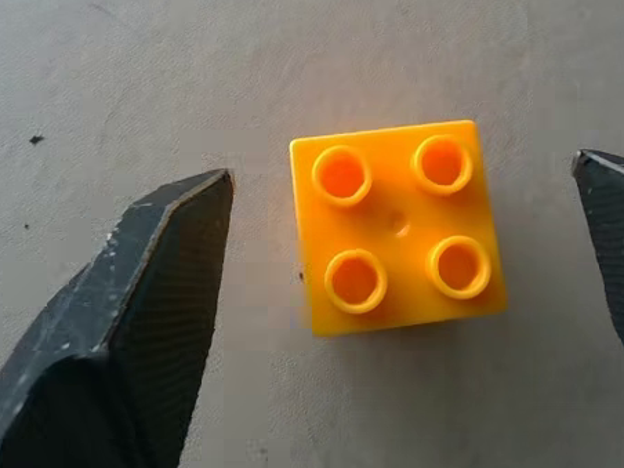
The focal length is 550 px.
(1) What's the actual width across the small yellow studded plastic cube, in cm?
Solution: 3.3 cm
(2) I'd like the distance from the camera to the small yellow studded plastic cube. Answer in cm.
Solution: 9.2 cm
